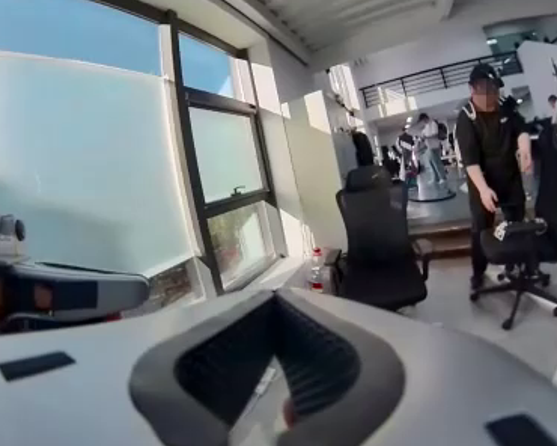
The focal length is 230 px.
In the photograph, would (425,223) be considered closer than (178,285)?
No

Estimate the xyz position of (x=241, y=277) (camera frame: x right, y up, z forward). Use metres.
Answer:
(-0.293, -0.445, 1.830)

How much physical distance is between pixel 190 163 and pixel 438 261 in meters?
2.385

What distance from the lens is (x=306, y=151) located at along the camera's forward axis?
72.75 inches

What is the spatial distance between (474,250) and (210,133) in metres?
2.241

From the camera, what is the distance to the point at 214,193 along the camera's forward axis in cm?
159.6

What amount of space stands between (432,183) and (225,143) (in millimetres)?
4495

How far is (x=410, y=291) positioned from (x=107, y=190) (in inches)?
65.38

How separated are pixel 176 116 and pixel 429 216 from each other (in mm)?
3054

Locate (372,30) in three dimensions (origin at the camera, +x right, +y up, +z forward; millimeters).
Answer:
(1185, 2290, 2025)

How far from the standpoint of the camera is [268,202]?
2.120m

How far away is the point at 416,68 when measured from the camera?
4.420 metres

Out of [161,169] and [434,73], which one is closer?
[161,169]

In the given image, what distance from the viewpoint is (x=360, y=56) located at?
2.237 meters

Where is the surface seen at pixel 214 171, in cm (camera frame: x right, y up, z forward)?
(-47.1, 37.0, 159.1)

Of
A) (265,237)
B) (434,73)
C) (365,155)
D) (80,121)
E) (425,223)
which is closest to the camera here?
(80,121)

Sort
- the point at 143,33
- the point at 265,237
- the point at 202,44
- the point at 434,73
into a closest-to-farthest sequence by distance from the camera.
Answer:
1. the point at 143,33
2. the point at 202,44
3. the point at 265,237
4. the point at 434,73

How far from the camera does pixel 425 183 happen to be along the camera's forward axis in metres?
4.345

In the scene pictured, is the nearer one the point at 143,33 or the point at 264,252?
the point at 143,33

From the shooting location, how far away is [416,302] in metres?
1.082

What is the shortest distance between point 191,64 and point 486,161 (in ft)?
7.466

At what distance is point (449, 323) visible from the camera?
1.281 metres

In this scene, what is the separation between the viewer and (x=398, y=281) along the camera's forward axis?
1247mm
